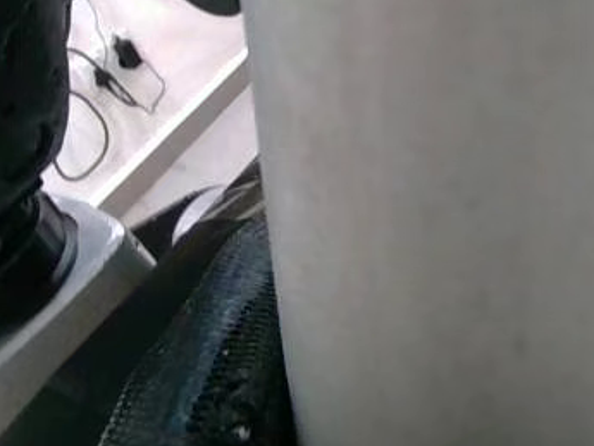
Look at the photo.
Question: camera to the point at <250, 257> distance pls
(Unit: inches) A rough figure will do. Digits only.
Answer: 3

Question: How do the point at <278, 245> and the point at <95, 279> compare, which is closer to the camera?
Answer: point at <278, 245>

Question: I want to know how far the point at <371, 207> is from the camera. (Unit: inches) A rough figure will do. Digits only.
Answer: 2

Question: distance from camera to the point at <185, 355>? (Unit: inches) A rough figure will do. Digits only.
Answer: 3

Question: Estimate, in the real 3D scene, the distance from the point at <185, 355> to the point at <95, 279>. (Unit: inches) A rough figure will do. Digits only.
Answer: 12

